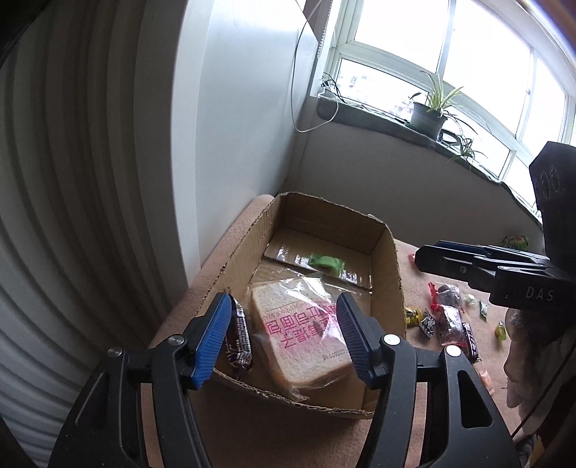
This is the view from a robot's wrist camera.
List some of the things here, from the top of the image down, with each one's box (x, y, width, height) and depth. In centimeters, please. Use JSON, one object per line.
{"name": "potted spider plant", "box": [408, 70, 55, 70], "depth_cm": 59.4}
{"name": "cardboard box", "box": [198, 193, 208, 225], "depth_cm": 34.0}
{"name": "green wrapped candy", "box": [308, 254, 37, 21], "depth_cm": 28.8}
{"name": "packaged sliced bread", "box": [251, 276, 101, 125], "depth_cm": 17.4}
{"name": "dark brown snack packet", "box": [225, 294, 28, 87], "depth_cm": 15.7}
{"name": "red clear snack packet", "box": [436, 305, 31, 45], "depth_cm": 21.5}
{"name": "yellow wrapped candy", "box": [405, 307, 18, 19], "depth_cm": 24.7}
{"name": "dark brown snack packet", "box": [419, 309, 17, 30], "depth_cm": 23.7}

